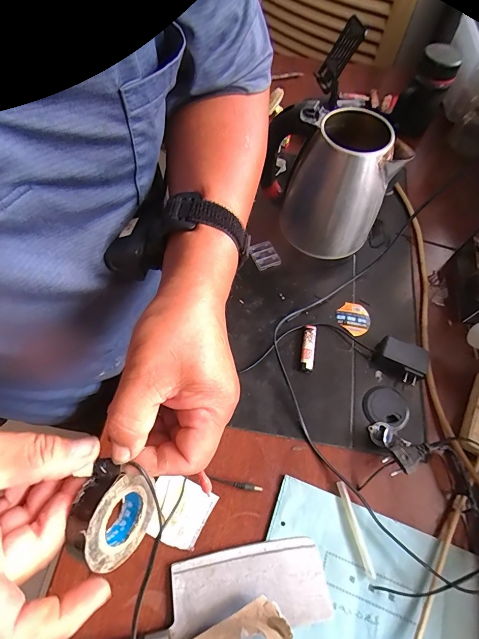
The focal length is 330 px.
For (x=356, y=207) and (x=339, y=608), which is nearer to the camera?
(x=339, y=608)

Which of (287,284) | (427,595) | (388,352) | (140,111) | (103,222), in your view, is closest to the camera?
(140,111)

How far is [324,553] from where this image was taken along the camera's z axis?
0.399 m

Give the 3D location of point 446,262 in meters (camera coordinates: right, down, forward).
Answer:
(0.376, -0.103, 0.604)

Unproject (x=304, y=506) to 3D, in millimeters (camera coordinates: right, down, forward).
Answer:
(83, 238, 422)

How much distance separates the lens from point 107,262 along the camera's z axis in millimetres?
272

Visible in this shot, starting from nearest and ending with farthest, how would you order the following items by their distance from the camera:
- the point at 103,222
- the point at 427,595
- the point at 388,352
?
the point at 103,222 < the point at 427,595 < the point at 388,352

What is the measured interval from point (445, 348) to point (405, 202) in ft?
0.979

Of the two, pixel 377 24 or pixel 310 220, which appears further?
pixel 377 24

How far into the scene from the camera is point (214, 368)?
0.207 m

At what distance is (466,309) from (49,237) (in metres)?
0.610

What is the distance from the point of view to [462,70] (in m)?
0.712

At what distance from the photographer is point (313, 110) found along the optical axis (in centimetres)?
44.5

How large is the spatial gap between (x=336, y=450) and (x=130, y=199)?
0.402 metres

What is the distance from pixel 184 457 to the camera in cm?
20.3

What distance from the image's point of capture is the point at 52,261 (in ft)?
0.785

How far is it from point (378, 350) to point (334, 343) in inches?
2.56

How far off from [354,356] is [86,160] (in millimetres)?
446

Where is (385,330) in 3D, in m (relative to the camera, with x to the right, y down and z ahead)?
(0.232, 0.017, 0.527)

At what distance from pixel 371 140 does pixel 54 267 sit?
0.438m

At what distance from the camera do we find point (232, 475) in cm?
44.4

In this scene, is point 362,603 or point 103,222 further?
point 362,603

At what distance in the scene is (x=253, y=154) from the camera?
27.5cm
